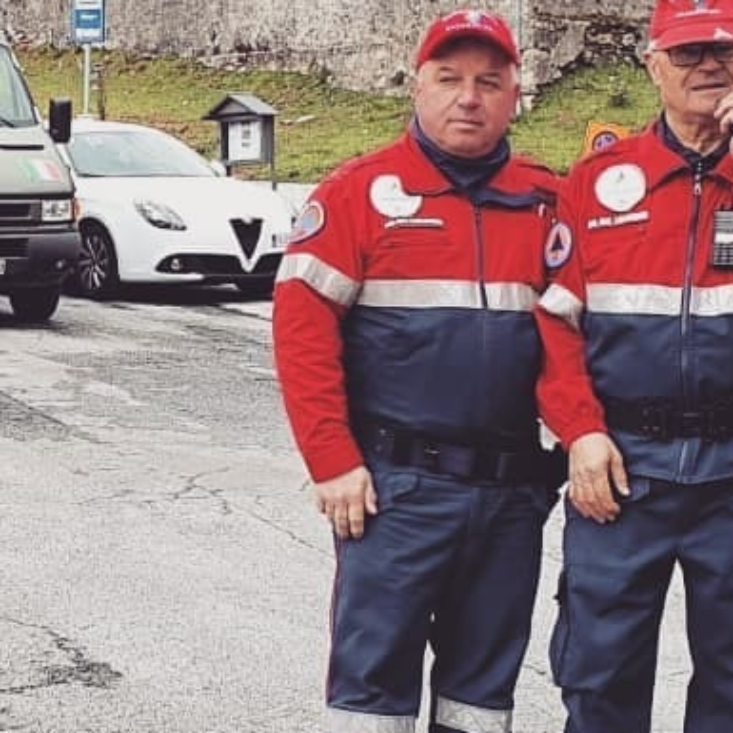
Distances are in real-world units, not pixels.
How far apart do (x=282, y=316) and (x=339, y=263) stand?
17 centimetres

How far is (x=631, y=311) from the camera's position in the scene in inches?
153

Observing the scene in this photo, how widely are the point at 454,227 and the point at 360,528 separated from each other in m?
0.64

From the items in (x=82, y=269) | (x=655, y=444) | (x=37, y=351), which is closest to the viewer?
(x=655, y=444)

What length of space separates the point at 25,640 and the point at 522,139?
19.8 metres

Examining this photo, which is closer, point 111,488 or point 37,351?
point 111,488

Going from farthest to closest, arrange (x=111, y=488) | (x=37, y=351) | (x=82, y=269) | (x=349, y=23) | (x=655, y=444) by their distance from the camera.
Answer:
(x=349, y=23), (x=82, y=269), (x=37, y=351), (x=111, y=488), (x=655, y=444)

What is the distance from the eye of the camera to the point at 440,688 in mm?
4169

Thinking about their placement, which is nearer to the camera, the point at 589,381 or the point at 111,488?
the point at 589,381

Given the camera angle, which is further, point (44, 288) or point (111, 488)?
point (44, 288)

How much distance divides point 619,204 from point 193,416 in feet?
22.8

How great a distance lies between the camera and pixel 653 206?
3900mm

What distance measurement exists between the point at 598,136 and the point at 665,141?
59 centimetres

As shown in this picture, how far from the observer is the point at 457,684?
414 cm

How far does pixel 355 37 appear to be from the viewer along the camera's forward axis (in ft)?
98.3

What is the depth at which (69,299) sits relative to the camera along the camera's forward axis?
664 inches

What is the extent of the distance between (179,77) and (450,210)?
1161 inches

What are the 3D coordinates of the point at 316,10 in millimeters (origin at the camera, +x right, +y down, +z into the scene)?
(-762, -5475, 30611)

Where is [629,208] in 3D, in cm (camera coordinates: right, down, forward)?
(52, -31, 392)

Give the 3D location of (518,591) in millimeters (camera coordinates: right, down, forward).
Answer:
(313, 460, 4111)

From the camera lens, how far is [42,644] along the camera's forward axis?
6.20m

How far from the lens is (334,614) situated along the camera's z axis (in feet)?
13.6

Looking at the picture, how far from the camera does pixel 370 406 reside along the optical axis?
4097 mm
